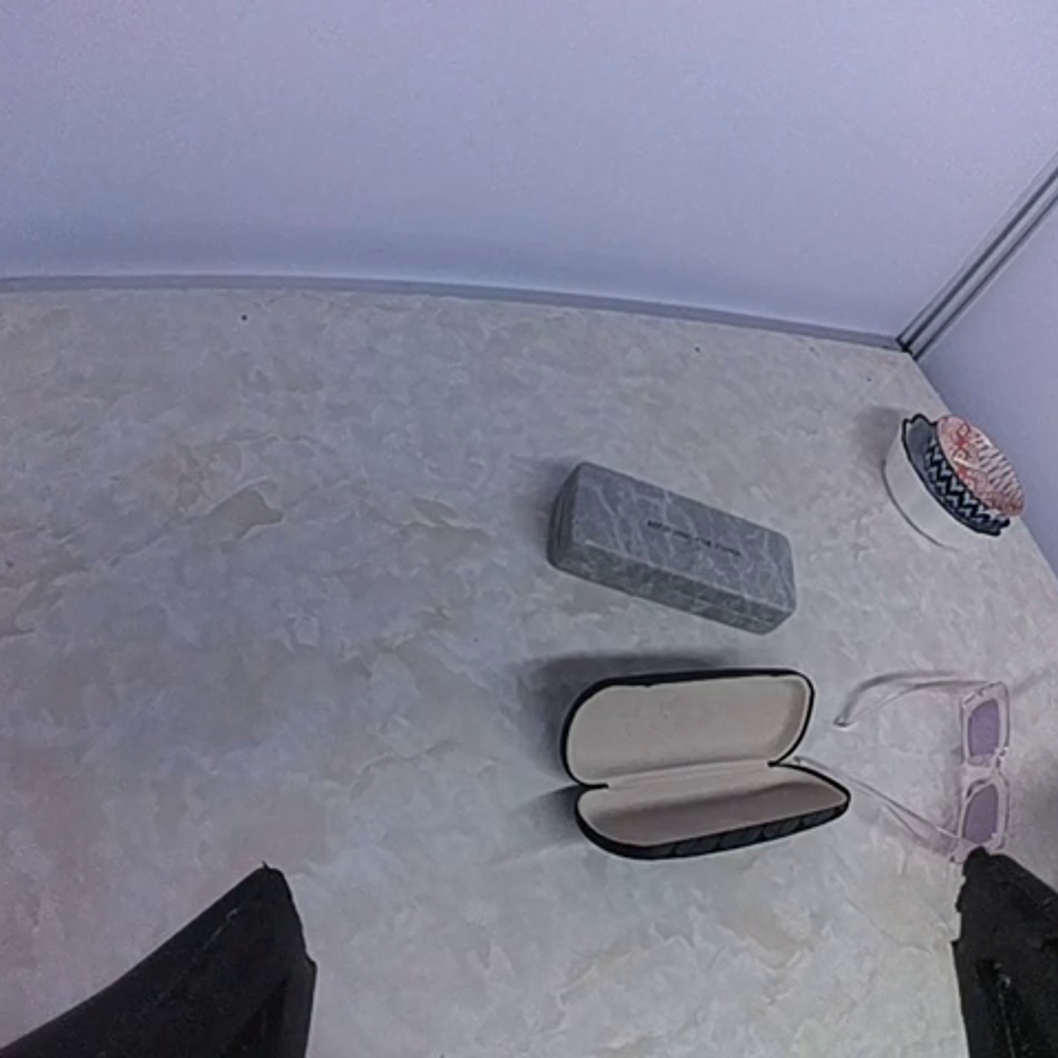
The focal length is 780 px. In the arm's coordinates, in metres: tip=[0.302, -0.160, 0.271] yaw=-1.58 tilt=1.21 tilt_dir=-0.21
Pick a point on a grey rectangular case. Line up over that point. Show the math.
Grey rectangular case: at (627, 534)
Going straight down, the gripper lands at: (357, 1014)
Gap right in the image ≈ 0.113 m
Gap up in the image ≈ 0.275 m
Image right, in the arm's axes = (cos(yaw), sin(yaw)) = (cos(-1.58), sin(-1.58)) = (-0.009, -1.000)
Image up, in the arm's axes = (-sin(yaw), cos(yaw)) = (1.000, -0.009)
Move = gap right * image right + gap up * image up = 0.113 * (-0.009, -1.000) + 0.275 * (1.000, -0.009) = (0.274, -0.115) m
New position = tip + move = (0.302, -0.160) + (0.274, -0.115) = (0.576, -0.275) m
Distance to move = sqrt(0.274^2 + (-0.115)^2) = 0.297 m
Lined up already (within 0.02 m)? 0.297 >= 0.02, so no
